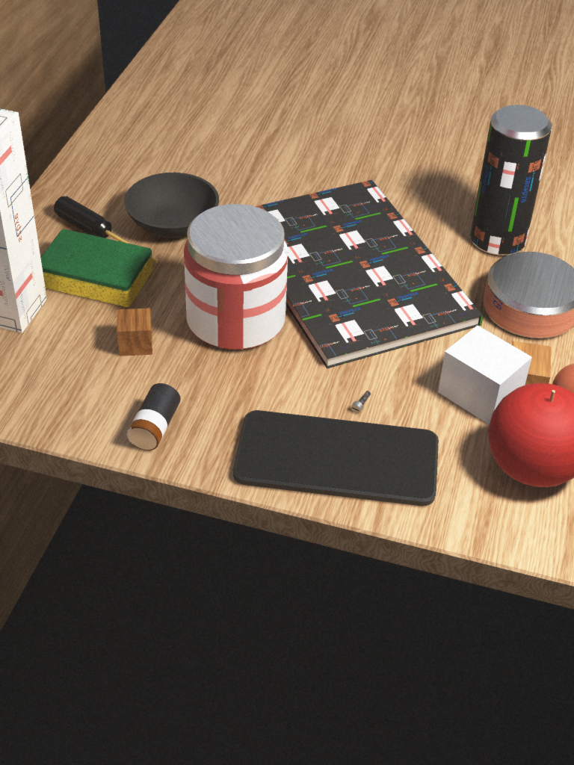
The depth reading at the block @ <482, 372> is 895 mm.
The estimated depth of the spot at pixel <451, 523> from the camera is 847 mm.
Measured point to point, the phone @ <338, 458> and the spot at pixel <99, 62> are 1055 mm apart.
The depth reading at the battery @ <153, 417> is 880 mm.
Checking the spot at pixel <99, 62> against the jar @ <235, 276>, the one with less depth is the jar @ <235, 276>.
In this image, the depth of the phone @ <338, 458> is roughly 878 mm.
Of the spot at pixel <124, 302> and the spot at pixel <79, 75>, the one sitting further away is the spot at pixel <79, 75>.
